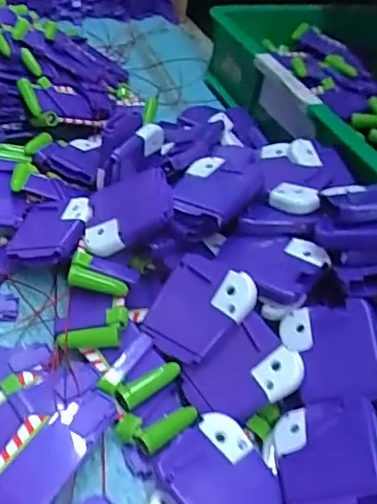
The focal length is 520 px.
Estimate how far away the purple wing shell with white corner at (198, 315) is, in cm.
30.7
